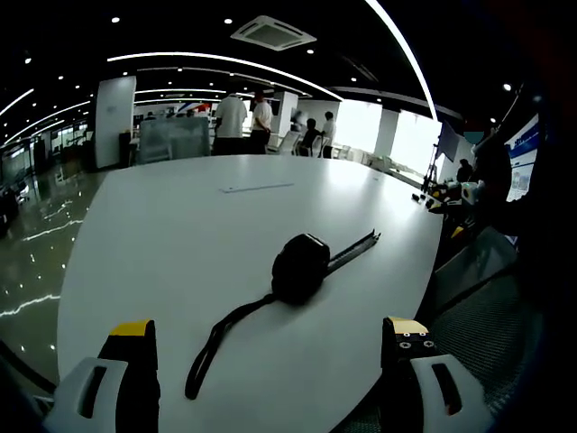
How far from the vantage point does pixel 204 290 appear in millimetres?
251

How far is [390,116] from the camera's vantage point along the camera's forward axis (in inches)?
178.63

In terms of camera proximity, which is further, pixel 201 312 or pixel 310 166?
pixel 310 166

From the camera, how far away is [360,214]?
1.957 feet

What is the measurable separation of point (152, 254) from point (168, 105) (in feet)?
24.447

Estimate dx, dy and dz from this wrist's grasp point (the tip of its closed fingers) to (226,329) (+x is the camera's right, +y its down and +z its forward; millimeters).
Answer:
(-67, 64, 89)

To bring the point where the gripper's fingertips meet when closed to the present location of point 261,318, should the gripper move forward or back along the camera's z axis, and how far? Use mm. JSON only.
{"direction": "forward", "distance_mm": 112}

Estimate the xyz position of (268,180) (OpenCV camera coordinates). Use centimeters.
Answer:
(-4.1, -19.1, 74.3)

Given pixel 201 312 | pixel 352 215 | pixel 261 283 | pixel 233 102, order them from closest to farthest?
pixel 201 312
pixel 261 283
pixel 352 215
pixel 233 102

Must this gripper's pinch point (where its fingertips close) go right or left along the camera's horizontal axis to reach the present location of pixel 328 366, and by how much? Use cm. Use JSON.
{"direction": "right", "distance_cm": 5.5}

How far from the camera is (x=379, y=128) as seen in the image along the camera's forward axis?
496.2 cm

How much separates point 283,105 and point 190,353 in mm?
6962

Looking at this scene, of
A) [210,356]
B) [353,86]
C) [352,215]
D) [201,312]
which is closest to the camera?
[210,356]

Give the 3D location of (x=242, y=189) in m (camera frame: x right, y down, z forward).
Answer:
(-0.117, -0.130, 0.617)

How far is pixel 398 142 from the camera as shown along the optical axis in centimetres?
461.1

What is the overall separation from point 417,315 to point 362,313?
0.432ft

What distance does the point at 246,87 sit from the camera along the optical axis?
533.2 cm

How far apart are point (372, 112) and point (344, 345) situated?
22.694 ft

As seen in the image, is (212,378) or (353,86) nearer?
(212,378)

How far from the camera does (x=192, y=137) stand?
1.026 m

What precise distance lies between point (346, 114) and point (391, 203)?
648.9 cm

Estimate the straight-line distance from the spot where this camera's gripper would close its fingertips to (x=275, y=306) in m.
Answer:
0.142

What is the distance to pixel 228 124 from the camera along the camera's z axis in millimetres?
2733

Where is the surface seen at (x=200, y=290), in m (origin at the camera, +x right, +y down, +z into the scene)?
(-0.111, 0.087, 0.249)

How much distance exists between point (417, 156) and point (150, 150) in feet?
19.982

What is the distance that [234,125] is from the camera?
2762 millimetres

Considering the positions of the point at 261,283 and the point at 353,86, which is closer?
the point at 261,283
